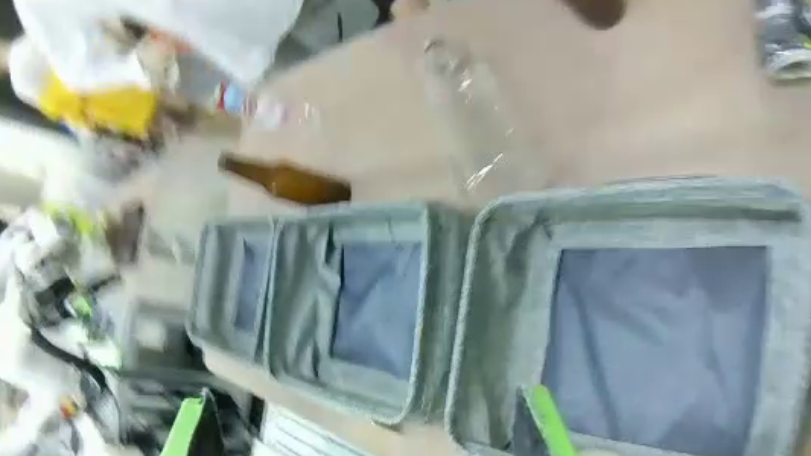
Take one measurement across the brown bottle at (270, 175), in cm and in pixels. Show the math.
True size ≈ 18.3 cm
Opposite edges: (219, 158), (343, 200)
Apparent size = √((343 - 219)² + (200 - 158)²) = 131 px
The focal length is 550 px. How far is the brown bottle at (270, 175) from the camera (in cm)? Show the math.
Distance = focal length × true size / apparent size = 550 × 18.3 / 131 = 76.8 cm
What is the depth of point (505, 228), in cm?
48.2
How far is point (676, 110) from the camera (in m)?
0.412
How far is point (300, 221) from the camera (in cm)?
70.9
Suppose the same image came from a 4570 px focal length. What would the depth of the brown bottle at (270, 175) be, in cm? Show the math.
Distance = focal length × true size / apparent size = 4570 × 18.3 / 131 = 638.4 cm
